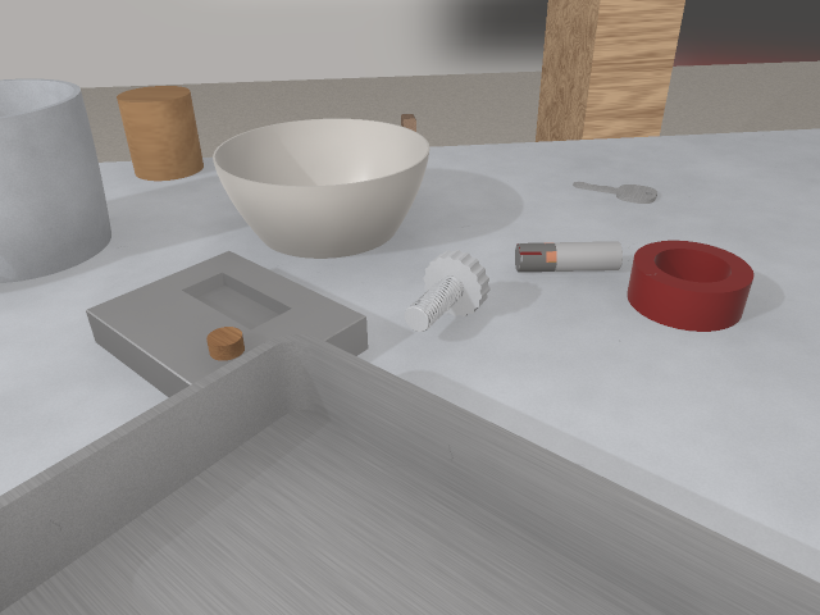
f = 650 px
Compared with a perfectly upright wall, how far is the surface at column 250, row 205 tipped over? Approx. 18°.
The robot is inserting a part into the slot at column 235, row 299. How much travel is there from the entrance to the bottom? Approx. 0.7 cm.
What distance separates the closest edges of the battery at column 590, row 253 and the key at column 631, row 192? Approx. 8.5 cm.
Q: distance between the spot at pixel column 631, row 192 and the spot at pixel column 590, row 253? Approx. 11.1 cm.
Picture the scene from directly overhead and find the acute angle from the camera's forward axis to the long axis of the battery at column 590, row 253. Approx. 89°.
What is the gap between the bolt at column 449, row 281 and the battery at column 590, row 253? Approx. 3.9 cm.
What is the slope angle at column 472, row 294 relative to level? Approx. 90°.
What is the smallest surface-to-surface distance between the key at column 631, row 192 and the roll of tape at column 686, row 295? Approx. 9.1 cm.
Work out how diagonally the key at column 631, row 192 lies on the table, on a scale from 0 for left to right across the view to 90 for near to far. Approx. 27°.
